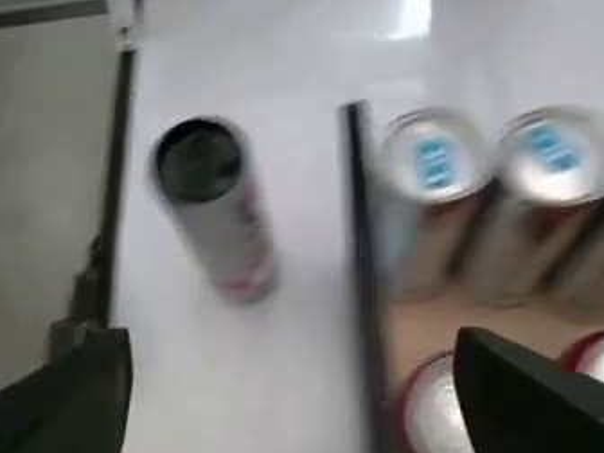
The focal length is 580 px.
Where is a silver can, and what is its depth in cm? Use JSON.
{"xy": [561, 162], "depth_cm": 25.2}
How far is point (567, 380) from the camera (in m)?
0.082
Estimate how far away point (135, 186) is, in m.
0.505
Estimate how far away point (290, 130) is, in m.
0.501
